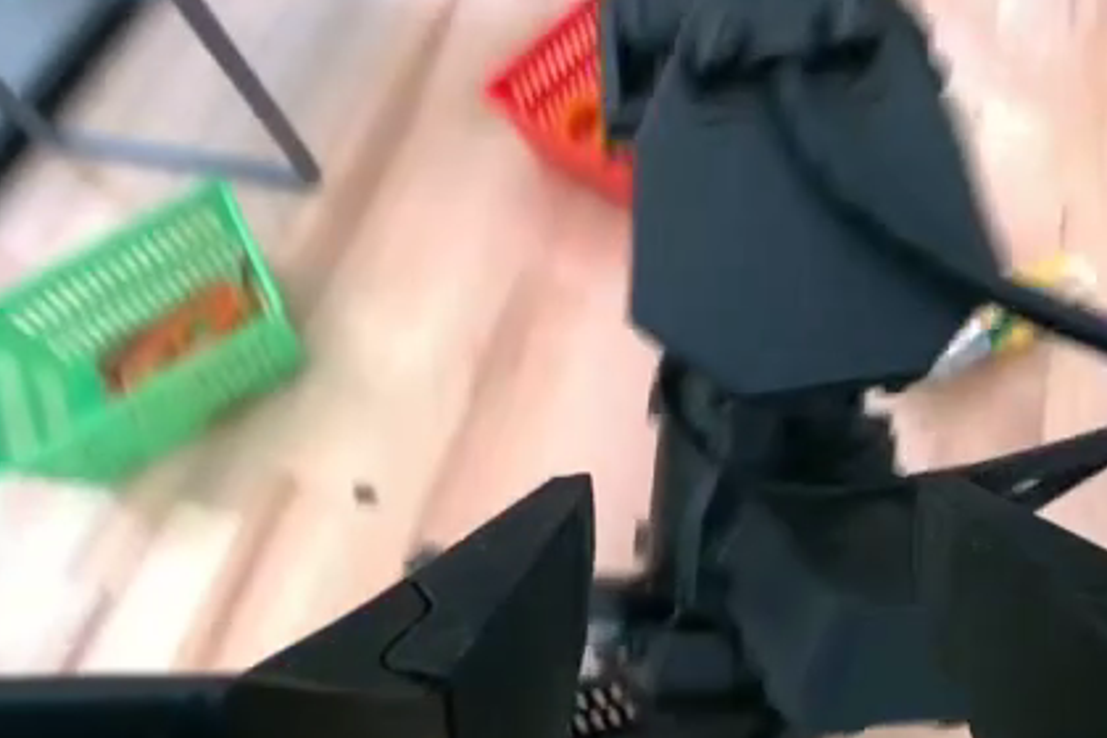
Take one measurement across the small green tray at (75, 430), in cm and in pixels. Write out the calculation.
Real span ≈ 11.7 cm
Opposite edges: (71, 259), (173, 449)
Span in the image = √((173 - 71)² + (449 - 259)²) = 216 px
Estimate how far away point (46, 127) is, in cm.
57.2
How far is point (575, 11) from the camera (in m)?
0.49
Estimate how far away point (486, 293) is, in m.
0.47
